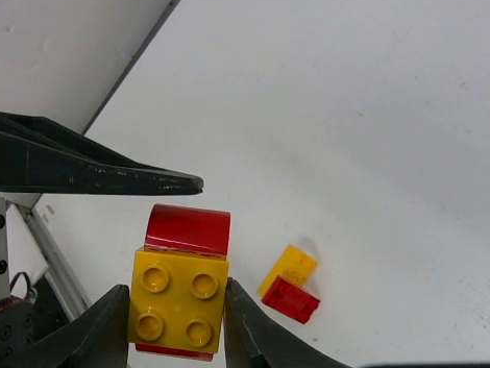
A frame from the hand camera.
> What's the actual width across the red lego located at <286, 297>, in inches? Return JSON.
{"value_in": 1.2}
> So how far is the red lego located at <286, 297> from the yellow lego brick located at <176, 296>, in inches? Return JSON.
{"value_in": 11.7}
